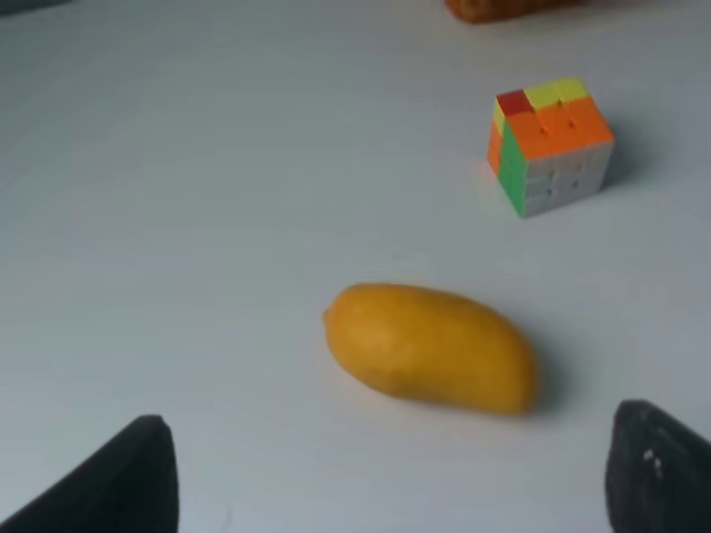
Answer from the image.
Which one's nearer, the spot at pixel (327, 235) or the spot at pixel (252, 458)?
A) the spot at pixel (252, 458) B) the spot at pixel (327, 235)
A) the spot at pixel (252, 458)
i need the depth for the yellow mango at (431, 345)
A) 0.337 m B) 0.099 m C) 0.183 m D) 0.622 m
A) 0.337 m
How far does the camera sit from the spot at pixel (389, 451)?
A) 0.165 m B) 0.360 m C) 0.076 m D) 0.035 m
B) 0.360 m
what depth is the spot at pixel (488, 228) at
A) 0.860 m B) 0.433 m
B) 0.433 m
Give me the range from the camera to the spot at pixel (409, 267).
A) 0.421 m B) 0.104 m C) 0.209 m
A) 0.421 m
